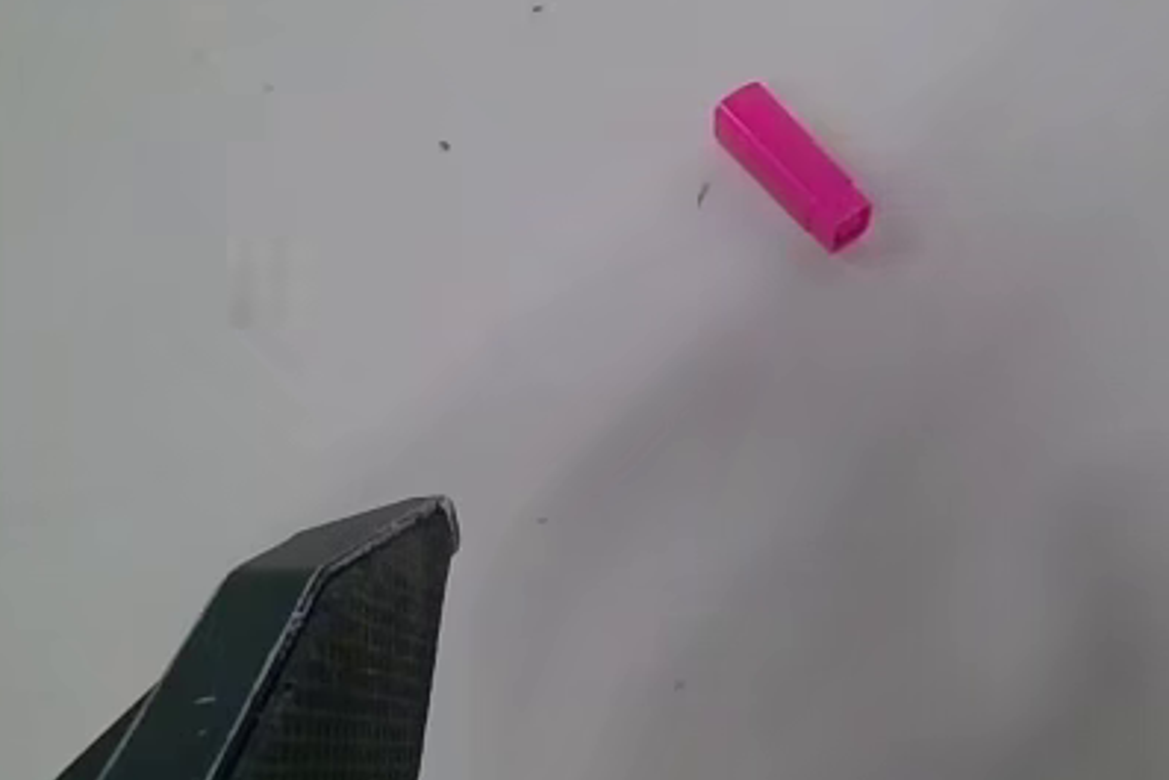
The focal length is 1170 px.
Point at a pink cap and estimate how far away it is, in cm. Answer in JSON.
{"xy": [761, 133], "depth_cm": 18.2}
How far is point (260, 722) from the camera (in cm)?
6.4
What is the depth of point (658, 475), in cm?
17.3
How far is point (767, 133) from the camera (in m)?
0.182
